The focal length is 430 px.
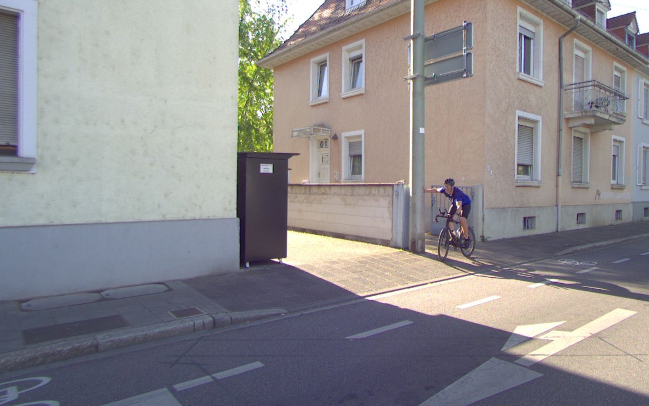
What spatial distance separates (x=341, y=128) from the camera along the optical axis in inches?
666

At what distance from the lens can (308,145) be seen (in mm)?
18773

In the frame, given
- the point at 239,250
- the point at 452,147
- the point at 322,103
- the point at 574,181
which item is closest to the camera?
the point at 239,250

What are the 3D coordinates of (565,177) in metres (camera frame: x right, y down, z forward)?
(8.72, -0.87, 15.04)

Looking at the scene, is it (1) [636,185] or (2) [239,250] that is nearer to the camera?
(2) [239,250]

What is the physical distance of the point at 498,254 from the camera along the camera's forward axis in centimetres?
974

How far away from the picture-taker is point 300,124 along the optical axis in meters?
19.2

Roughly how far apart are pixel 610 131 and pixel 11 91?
793 inches

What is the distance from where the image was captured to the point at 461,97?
12.5 metres

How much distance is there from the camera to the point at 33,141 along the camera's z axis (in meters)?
5.57

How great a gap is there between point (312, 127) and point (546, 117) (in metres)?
8.45

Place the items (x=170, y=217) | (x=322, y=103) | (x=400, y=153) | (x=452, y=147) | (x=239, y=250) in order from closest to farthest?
(x=170, y=217) → (x=239, y=250) → (x=452, y=147) → (x=400, y=153) → (x=322, y=103)

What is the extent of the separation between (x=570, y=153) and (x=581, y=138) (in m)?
1.57

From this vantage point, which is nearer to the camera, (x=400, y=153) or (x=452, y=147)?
(x=452, y=147)

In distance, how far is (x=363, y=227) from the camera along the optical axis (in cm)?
1094

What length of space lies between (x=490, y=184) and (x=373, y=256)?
5.29 metres

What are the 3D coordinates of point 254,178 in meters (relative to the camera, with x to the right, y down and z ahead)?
(-1.21, -0.42, 7.51)

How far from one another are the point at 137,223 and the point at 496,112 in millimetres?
10059

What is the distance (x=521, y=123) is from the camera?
13.4 meters

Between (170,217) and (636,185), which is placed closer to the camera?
(170,217)

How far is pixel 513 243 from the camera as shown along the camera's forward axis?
11417 mm

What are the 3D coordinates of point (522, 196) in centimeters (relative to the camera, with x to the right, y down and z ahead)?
(625, -21, 1318)

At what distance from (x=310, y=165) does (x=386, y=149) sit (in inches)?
184
